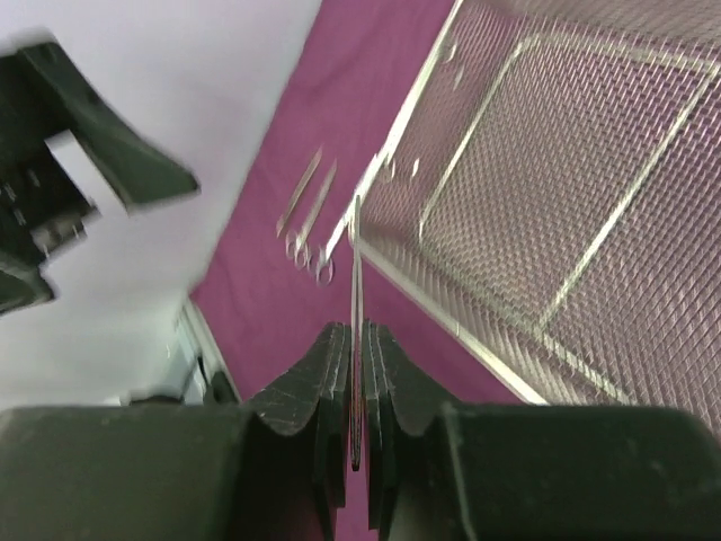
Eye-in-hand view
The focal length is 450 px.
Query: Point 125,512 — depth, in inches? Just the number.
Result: 1.1
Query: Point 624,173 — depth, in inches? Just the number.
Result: 12.1
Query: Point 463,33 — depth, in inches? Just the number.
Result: 14.4
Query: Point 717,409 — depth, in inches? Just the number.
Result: 9.9
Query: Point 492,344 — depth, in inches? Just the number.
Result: 12.3
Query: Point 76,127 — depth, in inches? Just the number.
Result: 9.3
